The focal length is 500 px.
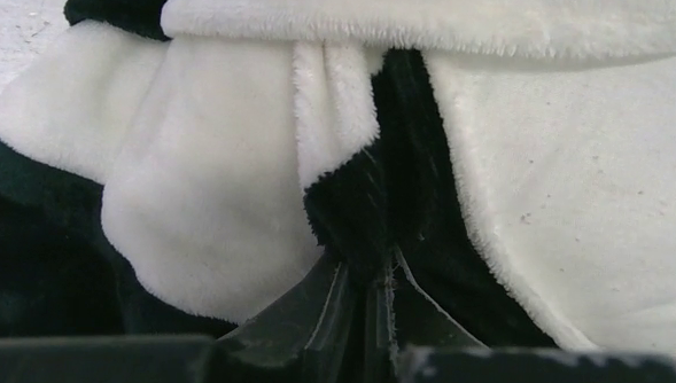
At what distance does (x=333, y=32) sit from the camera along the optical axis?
11.8cm

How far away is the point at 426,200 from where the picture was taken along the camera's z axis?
0.422ft

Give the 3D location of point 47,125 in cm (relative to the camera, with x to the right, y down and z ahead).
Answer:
(-8.9, -2.0, 16.2)

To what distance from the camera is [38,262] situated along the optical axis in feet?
0.551

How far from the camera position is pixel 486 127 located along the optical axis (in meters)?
0.123

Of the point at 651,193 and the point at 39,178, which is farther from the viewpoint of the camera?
the point at 39,178

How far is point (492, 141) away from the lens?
12.4 centimetres

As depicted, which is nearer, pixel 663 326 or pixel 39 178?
pixel 663 326

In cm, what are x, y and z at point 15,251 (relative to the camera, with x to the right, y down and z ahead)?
(-10.2, 1.9, 16.7)

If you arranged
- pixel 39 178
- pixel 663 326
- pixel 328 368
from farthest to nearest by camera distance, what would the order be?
pixel 39 178
pixel 663 326
pixel 328 368

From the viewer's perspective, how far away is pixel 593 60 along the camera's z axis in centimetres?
11.6

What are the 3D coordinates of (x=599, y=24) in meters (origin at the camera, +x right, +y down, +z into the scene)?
(0.063, -0.040, 0.113)

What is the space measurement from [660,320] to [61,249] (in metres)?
0.190

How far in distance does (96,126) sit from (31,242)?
4.4 centimetres

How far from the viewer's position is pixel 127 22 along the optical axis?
0.533 feet

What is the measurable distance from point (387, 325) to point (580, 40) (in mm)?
83

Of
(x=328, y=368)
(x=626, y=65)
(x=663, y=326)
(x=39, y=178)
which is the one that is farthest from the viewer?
(x=39, y=178)

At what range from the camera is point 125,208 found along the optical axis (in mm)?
146

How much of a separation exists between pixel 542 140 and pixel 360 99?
0.048 metres

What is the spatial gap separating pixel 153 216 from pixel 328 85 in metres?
0.063

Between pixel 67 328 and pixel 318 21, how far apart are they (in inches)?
5.15

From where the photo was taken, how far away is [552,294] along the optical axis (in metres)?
0.140

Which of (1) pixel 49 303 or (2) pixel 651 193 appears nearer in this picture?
(2) pixel 651 193
